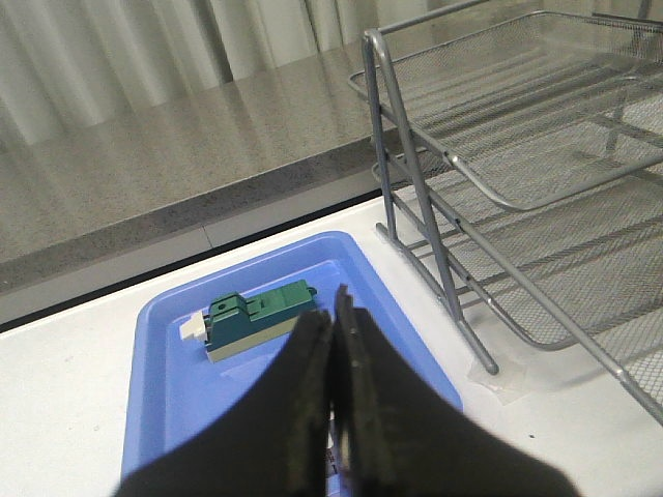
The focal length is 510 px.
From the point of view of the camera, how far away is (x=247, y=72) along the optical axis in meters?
1.239

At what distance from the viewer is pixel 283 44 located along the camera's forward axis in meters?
1.214

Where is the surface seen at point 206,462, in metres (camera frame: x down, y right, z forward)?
(0.029, -0.015, 0.062)

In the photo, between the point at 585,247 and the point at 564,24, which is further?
the point at 564,24

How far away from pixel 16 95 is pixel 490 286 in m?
1.115

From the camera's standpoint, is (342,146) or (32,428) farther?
(342,146)

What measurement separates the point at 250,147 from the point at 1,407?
1.489 feet

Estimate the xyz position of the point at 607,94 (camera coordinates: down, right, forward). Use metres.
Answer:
(-0.119, 0.250, 0.465)

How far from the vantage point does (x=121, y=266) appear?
0.694 m

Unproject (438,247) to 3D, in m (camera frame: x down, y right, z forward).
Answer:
(0.020, 0.092, 0.440)

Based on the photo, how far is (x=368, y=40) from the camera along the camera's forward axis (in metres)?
0.415

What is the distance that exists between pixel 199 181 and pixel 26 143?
0.704 m

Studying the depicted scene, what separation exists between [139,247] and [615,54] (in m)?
0.603

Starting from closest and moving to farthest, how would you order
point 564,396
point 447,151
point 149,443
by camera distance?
point 447,151 < point 564,396 < point 149,443

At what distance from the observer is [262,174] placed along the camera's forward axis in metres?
0.678

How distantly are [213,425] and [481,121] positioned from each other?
46.6 cm

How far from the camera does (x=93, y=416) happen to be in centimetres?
50.5

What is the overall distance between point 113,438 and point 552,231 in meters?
0.481

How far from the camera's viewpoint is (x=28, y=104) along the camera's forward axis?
3.777ft

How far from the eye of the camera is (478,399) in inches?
16.13

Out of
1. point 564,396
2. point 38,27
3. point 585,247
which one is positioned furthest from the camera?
point 38,27

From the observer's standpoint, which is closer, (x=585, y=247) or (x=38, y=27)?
(x=585, y=247)

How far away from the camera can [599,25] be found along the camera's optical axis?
0.530 m
